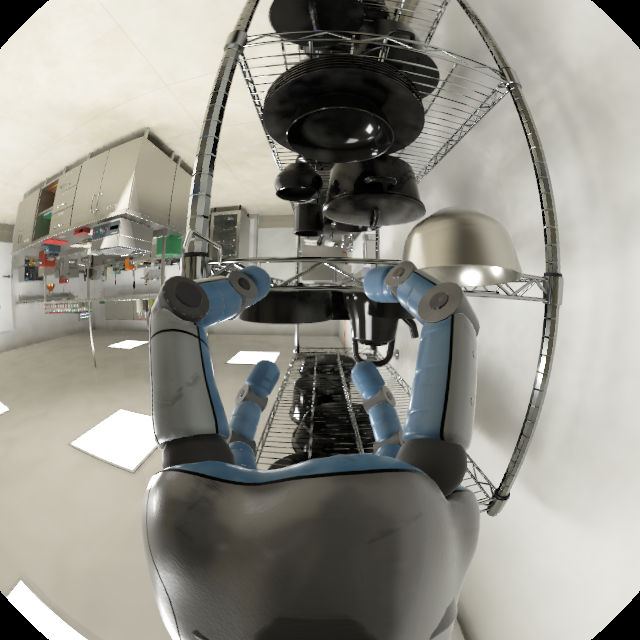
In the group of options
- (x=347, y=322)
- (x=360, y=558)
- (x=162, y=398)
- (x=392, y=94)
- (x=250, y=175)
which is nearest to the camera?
(x=360, y=558)

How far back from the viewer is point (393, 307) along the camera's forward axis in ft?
1.146

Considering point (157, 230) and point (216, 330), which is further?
point (216, 330)

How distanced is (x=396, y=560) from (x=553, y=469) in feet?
1.866

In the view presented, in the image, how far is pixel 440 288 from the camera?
2.64 inches

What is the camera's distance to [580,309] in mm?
271

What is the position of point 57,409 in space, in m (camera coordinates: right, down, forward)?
(-2.243, 0.765, 1.215)

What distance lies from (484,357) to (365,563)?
0.718 metres

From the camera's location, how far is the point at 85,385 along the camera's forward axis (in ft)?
5.867

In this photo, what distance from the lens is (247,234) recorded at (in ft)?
15.112

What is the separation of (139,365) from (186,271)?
333.3cm

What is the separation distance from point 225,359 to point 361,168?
3135 mm

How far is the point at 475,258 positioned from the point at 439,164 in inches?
35.96

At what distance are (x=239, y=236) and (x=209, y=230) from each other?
650 millimetres

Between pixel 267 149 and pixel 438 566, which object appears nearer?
pixel 438 566

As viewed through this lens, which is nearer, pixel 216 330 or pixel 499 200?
pixel 499 200

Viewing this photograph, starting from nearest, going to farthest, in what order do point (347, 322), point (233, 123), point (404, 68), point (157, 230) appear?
point (404, 68), point (233, 123), point (157, 230), point (347, 322)

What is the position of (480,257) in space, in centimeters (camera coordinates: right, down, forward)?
(9.4, -3.7, 12.5)

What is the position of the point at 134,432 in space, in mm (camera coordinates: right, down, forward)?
(-1262, 766, 1276)

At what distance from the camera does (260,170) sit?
2.792 m

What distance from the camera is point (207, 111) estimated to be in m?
0.208

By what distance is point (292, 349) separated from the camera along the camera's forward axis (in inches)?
153.92

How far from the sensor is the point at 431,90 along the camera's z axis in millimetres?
457
